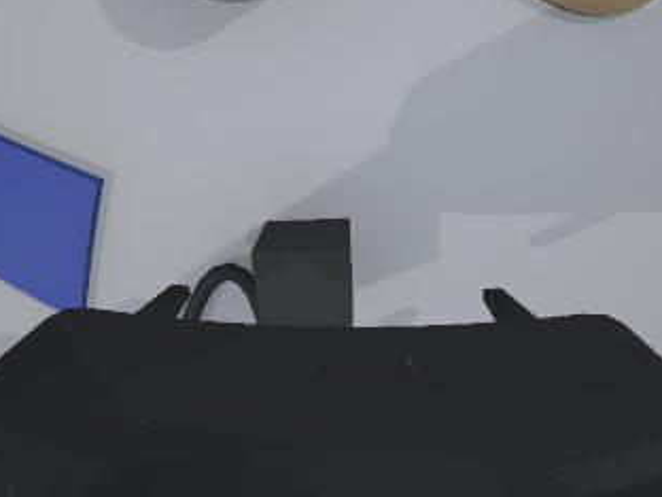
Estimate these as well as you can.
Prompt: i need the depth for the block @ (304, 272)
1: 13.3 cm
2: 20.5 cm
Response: 1: 13.3 cm

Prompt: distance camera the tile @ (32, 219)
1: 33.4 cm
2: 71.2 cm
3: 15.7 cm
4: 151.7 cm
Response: 3: 15.7 cm

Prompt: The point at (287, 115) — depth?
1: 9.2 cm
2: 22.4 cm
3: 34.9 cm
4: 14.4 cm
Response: 4: 14.4 cm

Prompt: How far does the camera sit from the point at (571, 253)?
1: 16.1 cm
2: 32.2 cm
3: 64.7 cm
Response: 1: 16.1 cm

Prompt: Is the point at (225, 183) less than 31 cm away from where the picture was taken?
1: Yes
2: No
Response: 1: Yes

